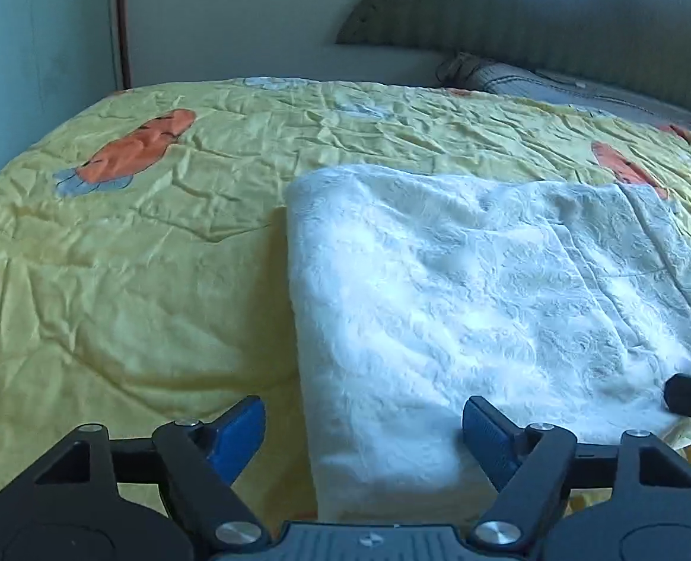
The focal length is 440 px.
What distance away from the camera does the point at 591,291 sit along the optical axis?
0.23 m

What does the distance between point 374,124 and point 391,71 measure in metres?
0.99

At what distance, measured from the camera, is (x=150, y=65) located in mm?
1307

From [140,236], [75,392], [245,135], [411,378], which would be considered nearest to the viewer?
[411,378]

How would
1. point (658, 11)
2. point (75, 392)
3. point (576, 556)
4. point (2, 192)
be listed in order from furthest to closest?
1. point (658, 11)
2. point (2, 192)
3. point (75, 392)
4. point (576, 556)

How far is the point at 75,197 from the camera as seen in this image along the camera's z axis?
0.33 meters

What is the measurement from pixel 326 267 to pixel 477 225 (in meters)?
0.11

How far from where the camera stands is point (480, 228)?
267mm

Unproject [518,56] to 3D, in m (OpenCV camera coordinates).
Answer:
(0.569, -0.763, 1.269)

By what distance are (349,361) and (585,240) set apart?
0.653 ft

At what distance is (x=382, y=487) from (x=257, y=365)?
0.334ft

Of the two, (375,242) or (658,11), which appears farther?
(658,11)

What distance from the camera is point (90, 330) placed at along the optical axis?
21.5 cm

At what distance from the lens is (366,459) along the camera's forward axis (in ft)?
0.43

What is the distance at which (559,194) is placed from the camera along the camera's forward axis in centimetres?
29.7

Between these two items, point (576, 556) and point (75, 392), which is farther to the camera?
point (75, 392)

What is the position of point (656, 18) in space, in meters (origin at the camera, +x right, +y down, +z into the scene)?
(1.118, -0.989, 1.105)

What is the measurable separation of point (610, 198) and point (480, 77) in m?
0.95

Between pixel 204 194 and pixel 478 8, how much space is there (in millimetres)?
1282

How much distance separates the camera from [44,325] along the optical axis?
0.706 ft

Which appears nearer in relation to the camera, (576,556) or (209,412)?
(576,556)

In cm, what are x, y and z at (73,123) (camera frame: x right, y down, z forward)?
(-37.1, -21.5, 49.2)

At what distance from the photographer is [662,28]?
1.13 metres
